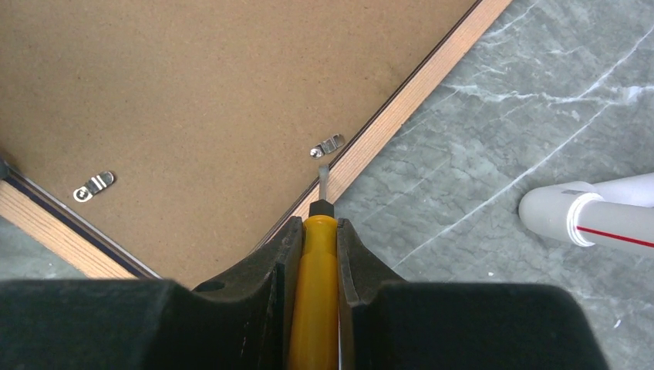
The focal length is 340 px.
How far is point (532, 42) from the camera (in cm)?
24.0
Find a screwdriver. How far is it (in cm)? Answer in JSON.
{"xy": [314, 327], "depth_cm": 9.8}
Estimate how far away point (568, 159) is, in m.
0.252
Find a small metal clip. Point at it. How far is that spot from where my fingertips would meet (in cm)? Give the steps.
Where the fingertips would meet: at (320, 225), depth ≈ 14.9 cm
Small metal clip: at (328, 146), depth ≈ 20.5 cm
Ahead = object depth - fingertip depth = 20.5 - 14.9 = 5.6 cm
Right of the fingertips ≈ 0.3 cm
Down from the fingertips ≈ -4.1 cm
Total distance = √(ahead² + right² + down²) = √(5.6² + 0.3² + (-4.1)²) = 6.9 cm
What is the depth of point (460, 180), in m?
0.236
